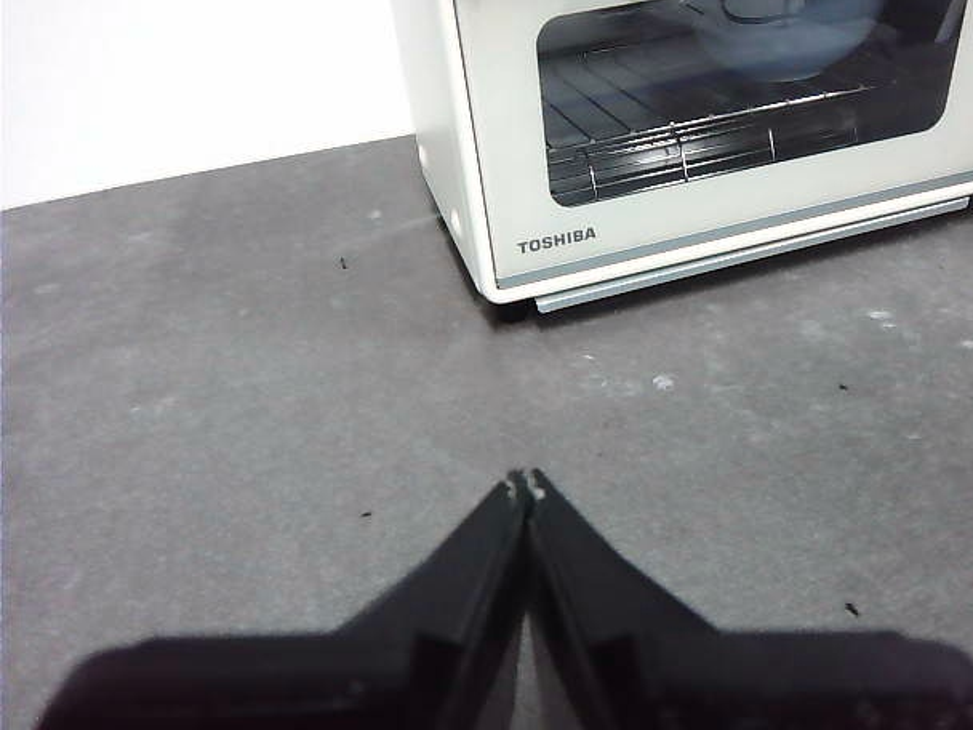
how far is the cream oven away from the gripper tips
Use metres. Round it.

0.26

